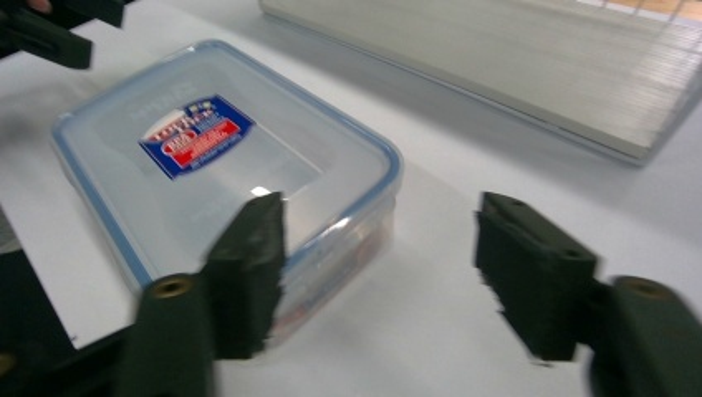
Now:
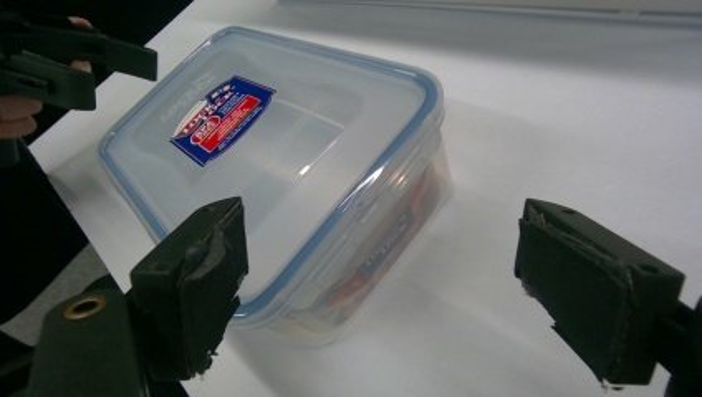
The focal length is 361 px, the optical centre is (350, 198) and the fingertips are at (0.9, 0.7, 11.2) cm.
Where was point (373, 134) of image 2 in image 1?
[342, 188]
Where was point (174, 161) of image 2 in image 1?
[141, 166]
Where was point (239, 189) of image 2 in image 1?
[208, 211]
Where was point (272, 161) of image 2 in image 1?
[245, 192]
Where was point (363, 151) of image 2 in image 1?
[332, 201]
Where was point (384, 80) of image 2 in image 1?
[357, 141]
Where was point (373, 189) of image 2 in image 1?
[334, 238]
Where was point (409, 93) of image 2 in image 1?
[376, 160]
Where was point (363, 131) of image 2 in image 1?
[333, 183]
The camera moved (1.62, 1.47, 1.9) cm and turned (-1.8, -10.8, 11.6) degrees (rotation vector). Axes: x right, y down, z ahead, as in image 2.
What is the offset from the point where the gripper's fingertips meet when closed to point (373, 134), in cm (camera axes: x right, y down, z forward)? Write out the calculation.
Match in image 1: (342, 188)
Lens distortion: small
With the camera's turn undone = (342, 188) rotated by (1.8, 10.8, -11.6) degrees = (407, 171)
Parallax in y = 171 - 134 = 37 px
Pixels from centre = 171 - 198 = -27 px
Depth = (focal length * move down - pixels from centre * move ahead) / parallax = (361 * 1.47 - (-27) * 1.9) / 37 = (530.67 - (-51.3)) / 37 = 581.97 / 37 = 15.7 cm
Right of the camera = (x - centre x) * depth / focal length = (373 - 350) * 15.7 / 361 = 1.0 cm
Down from the camera = (y - centre y) * depth / focal length = (134 - 198) * 15.7 / 361 = -2.8 cm
Offset = (right, down, depth) - fingertips = (1.0, -2.8, 15.7) - (0.9, 0.7, 11.2) = (0.1, -3.5, 4.5) cm
Between the fingers? no
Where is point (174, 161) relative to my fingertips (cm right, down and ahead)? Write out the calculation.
Match in image 1: (141, 166)
Lens distortion: small
With the camera's turn undone = (141, 166) rotated by (1.8, 10.8, -11.6) degrees = (220, 190)
Parallax in x = 220 - 174 = 46 px
Pixels from centre = 220 - 350 = -130 px
Depth = (focal length * move right - pixels from centre * move ahead) / parallax = (361 * 1.62 - (-130) * 1.9) / 46 = (584.82 - (-247)) / 46 = 831.82 / 46 = 18.1 cm
Right of the camera = (x - centre x) * depth / focal length = (174 - 350) * 18.1 / 361 = -8.8 cm
Down from the camera = (y - centre y) * depth / focal length = (161 - 198) * 18.1 / 361 = -1.9 cm
Offset = (right, down, depth) - fingertips = (-8.8, -1.9, 18.1) - (0.9, 0.7, 11.2) = (-9.7, -2.6, 6.9) cm
Between the fingers? no
